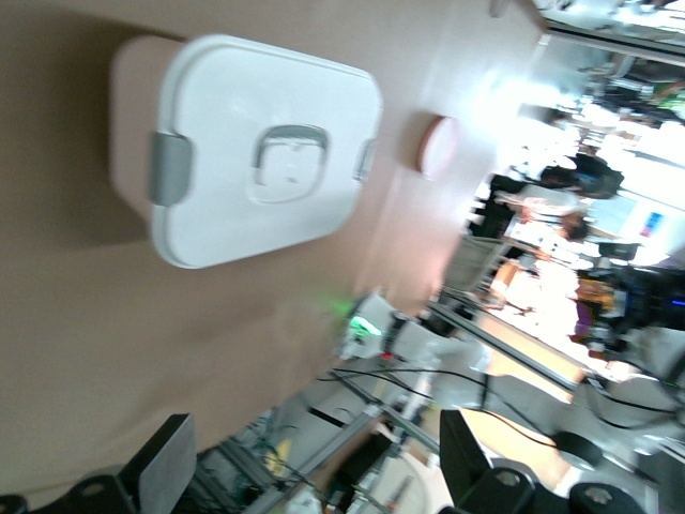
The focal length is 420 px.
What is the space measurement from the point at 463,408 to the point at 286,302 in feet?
1.737

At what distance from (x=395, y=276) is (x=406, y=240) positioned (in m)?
0.138

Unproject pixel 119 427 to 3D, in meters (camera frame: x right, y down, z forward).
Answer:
(-0.376, 0.276, 0.683)

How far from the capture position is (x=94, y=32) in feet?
1.337

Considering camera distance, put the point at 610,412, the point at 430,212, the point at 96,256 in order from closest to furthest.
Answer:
the point at 96,256 < the point at 610,412 < the point at 430,212

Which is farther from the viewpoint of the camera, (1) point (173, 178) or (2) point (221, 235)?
(2) point (221, 235)

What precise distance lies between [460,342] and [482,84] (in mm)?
748

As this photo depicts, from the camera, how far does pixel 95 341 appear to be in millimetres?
571

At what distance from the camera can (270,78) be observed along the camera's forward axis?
0.396 m

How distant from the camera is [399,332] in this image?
116.8cm

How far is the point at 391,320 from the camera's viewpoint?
118.9 cm

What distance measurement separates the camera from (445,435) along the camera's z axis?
0.137 m

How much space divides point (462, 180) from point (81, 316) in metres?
1.231

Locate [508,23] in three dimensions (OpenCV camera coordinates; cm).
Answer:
(45.7, -66.9, 115.3)

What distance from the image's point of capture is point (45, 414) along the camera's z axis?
0.562 metres

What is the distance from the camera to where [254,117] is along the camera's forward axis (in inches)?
15.83

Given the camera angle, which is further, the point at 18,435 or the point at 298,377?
the point at 298,377
